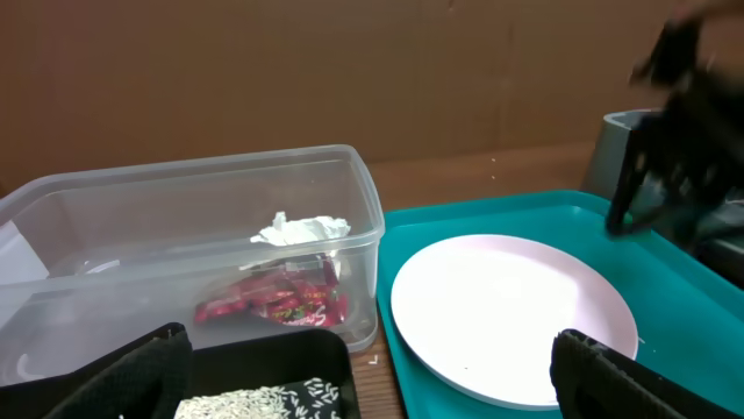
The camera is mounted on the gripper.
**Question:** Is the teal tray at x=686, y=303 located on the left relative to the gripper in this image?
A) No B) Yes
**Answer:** A

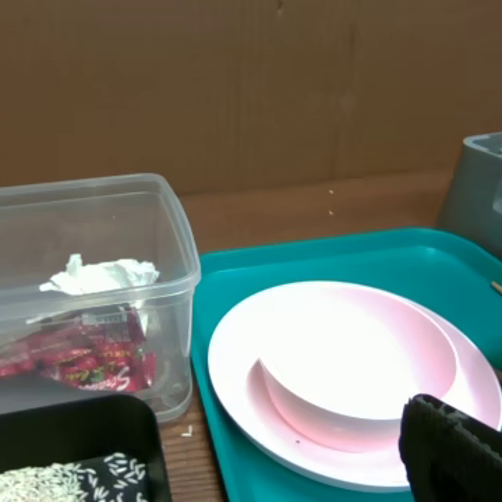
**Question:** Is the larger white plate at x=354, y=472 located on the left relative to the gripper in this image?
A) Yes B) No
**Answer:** B

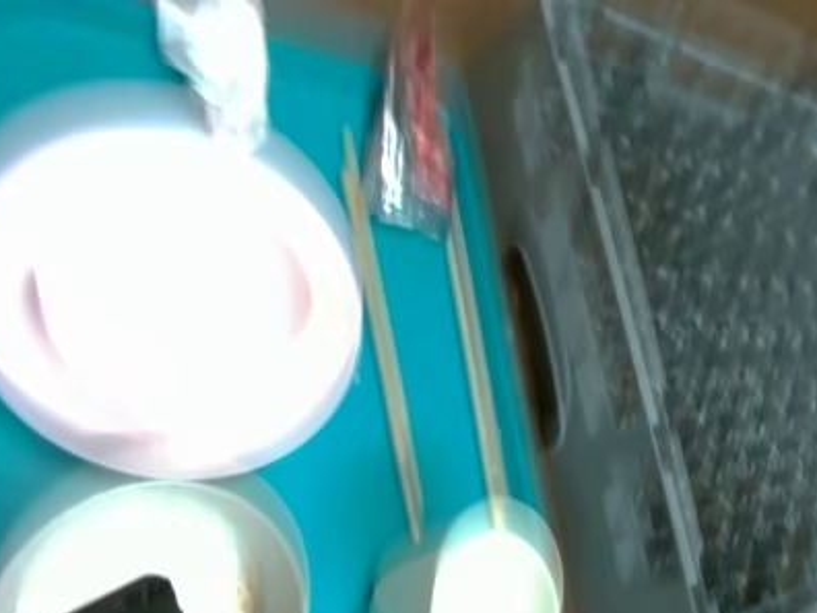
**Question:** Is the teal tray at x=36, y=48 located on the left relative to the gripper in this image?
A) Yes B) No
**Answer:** A

